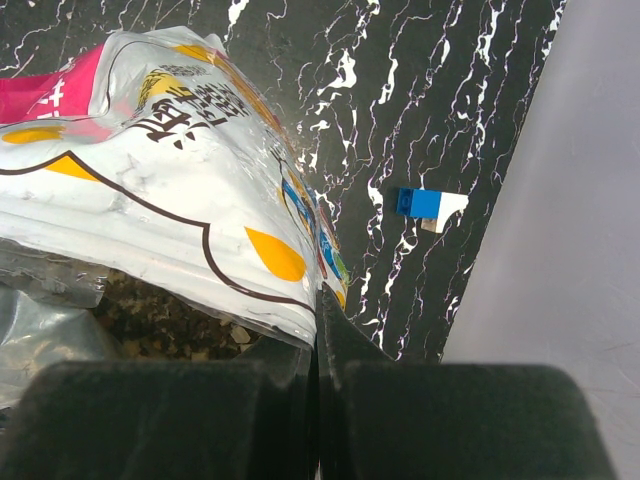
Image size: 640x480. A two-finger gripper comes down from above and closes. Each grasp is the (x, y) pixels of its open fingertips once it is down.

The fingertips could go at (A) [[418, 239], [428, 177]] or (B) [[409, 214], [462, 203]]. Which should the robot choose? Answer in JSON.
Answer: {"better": "A", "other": "finger_hits_object"}

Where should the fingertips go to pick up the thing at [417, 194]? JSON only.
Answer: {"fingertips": [[421, 236], [431, 181]]}

